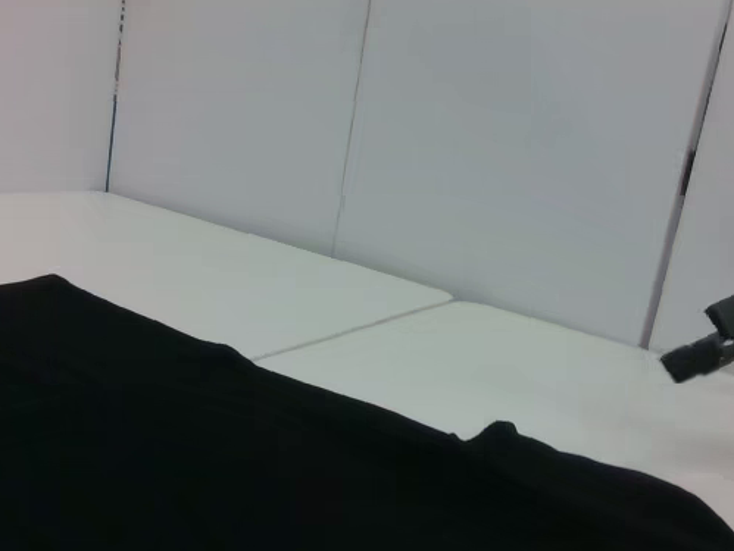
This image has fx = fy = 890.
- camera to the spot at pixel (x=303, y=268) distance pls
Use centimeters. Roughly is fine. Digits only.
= 100
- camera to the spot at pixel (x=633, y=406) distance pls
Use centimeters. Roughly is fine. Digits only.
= 72
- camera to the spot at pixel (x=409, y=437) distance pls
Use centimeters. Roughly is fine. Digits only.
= 56
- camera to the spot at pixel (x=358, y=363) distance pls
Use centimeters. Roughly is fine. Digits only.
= 72
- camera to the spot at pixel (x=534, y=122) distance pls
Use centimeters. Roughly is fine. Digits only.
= 96
